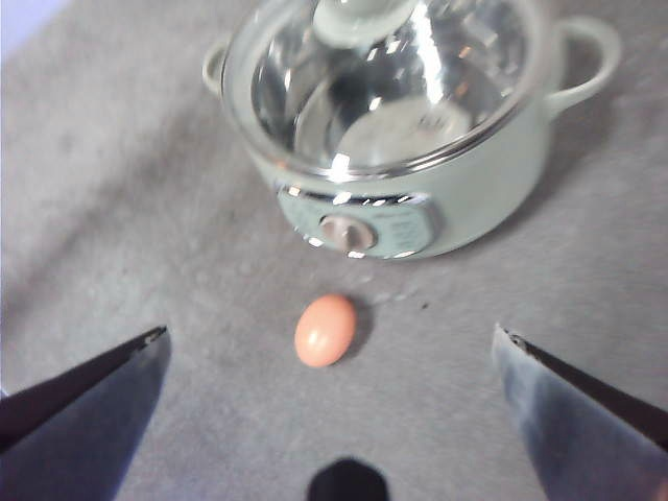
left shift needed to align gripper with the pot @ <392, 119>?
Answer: Nope
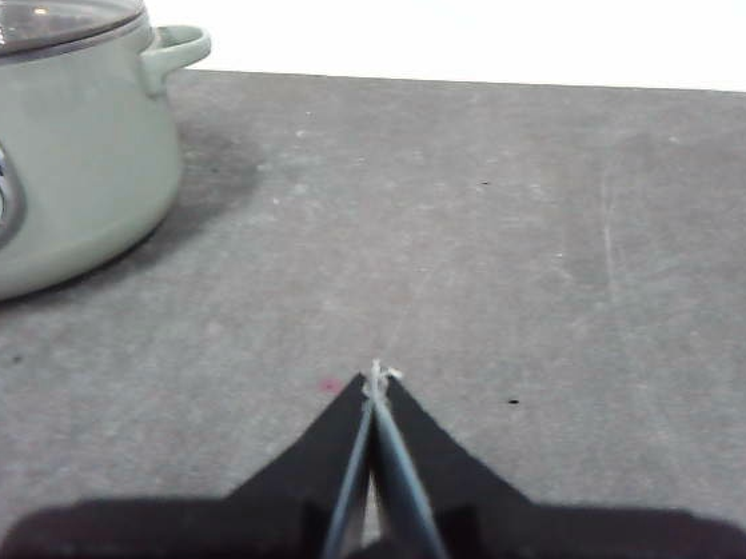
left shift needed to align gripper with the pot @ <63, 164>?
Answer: Yep
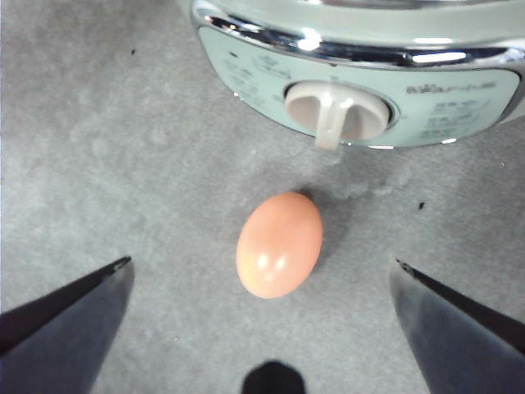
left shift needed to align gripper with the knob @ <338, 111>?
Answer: Nope
